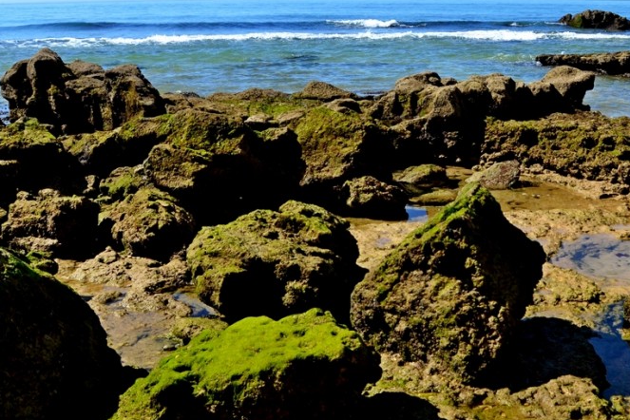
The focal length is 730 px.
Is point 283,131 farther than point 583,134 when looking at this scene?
No

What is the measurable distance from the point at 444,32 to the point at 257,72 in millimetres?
39142

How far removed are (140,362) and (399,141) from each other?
965 centimetres

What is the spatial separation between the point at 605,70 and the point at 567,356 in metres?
35.5

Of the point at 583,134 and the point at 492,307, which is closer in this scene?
the point at 492,307

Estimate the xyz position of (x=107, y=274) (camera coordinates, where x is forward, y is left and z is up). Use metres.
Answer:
(10.07, 2.74, -0.86)

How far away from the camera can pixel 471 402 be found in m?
6.47

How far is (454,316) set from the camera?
698 cm

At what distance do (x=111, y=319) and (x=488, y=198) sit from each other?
4523 millimetres

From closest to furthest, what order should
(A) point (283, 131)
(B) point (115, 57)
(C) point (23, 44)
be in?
(A) point (283, 131) → (B) point (115, 57) → (C) point (23, 44)

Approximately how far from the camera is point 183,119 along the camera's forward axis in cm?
1259

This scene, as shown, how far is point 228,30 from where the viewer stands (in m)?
77.3

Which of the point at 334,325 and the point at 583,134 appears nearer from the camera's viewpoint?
the point at 334,325

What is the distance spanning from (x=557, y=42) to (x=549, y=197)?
4928 centimetres

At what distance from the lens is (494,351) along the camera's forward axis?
22.1 ft

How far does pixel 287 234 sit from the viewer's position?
9.39 m

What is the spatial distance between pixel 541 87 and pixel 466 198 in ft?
45.3

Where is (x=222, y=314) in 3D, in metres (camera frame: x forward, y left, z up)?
(8.44, 1.03, -1.18)

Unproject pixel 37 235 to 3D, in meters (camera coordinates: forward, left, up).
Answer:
(10.98, 3.98, -0.36)

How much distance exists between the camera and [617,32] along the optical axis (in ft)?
233

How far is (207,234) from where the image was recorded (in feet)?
31.4

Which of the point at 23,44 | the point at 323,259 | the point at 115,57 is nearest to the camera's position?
the point at 323,259

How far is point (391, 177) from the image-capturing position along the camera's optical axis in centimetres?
1448
